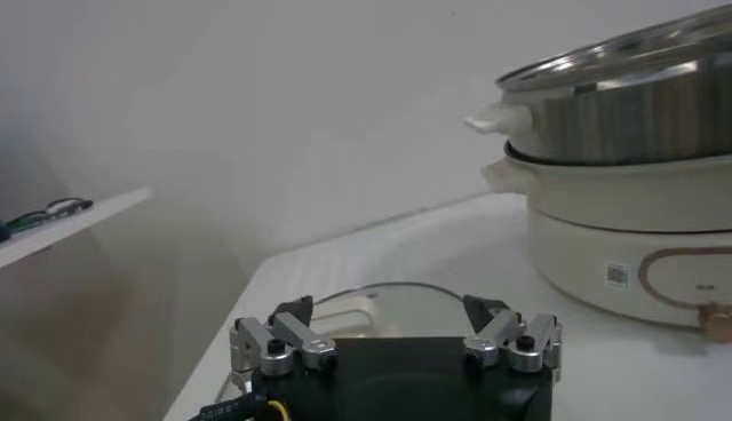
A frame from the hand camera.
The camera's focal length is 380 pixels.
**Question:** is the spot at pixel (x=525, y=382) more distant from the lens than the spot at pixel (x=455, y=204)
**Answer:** no

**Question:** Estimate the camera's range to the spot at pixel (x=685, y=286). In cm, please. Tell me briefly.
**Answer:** Somewhere near 28 cm.

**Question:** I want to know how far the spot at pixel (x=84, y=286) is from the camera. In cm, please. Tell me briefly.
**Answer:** 79 cm, roughly.

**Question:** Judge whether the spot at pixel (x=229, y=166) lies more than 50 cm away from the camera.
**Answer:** yes

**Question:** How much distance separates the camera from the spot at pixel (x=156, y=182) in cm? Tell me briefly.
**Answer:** Somewhere near 72 cm.

